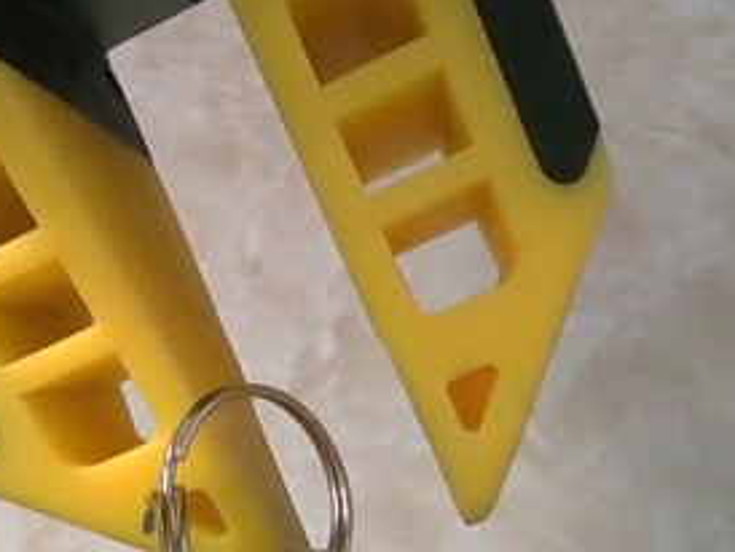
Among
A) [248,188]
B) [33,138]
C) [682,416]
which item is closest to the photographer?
[33,138]

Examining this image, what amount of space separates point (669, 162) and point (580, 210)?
45.3cm

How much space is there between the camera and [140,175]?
13.8 centimetres

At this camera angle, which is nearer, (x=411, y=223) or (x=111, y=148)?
(x=411, y=223)

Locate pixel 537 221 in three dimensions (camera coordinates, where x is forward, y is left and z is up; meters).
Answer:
(0.103, -0.015, 0.005)

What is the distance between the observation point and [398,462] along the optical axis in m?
0.395

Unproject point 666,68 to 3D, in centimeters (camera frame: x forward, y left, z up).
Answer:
(59.8, -15.8, 11.3)

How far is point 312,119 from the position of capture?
97 mm

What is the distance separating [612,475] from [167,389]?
31.9cm

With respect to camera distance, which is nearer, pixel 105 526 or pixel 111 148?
pixel 105 526

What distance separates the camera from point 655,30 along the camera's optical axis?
0.626 metres

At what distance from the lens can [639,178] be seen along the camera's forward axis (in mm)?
526

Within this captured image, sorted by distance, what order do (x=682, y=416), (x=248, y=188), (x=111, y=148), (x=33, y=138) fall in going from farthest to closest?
(x=248, y=188) → (x=682, y=416) → (x=111, y=148) → (x=33, y=138)

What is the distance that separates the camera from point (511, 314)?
0.342 feet

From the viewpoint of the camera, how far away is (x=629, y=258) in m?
0.484

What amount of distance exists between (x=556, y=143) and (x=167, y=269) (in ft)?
0.156

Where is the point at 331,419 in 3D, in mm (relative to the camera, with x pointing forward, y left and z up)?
(406, 15, -54)

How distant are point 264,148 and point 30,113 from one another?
1.418ft

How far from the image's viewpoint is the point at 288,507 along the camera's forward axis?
123 mm

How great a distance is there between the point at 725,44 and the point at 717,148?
10.2 cm

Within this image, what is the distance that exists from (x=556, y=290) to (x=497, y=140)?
0.015 metres

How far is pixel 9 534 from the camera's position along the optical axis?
1.172 feet

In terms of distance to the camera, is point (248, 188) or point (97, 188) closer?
point (97, 188)
